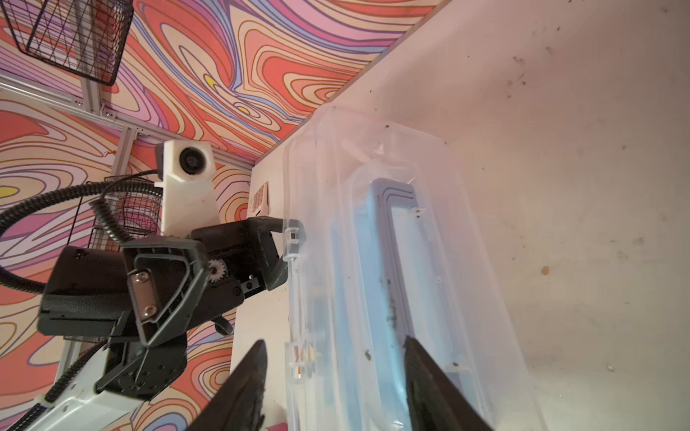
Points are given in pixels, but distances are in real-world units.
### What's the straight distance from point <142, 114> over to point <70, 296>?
74.0 cm

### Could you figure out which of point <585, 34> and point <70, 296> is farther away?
point <585, 34>

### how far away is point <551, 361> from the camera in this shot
21.7 cm

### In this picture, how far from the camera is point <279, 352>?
55.3 cm

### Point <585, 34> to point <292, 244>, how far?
34.7 cm

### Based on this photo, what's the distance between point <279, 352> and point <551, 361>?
49.3 cm

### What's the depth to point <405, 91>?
40.9 cm

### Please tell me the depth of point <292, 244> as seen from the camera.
17.9 cm

